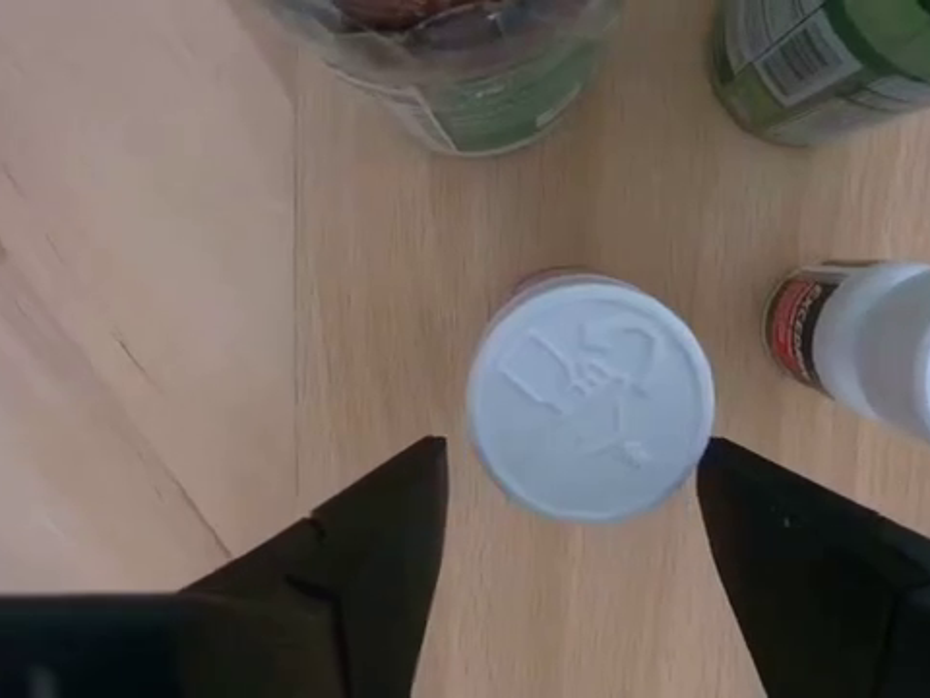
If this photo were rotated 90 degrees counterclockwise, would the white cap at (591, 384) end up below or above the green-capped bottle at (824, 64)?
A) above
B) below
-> B)
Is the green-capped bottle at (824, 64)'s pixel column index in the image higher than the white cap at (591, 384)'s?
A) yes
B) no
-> A)
